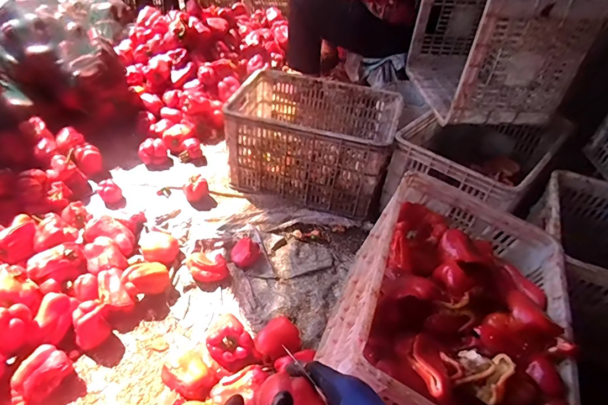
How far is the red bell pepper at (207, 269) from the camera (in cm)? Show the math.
Endpoints: (187, 267), (227, 267)
Physical size ~ 11.3 cm
Apparent size = 227 - 187 = 40 px
Focal length ~ 390 px
Distance = focal length * physical size / apparent size = 390 * 11.3 / 40 = 110.2 cm
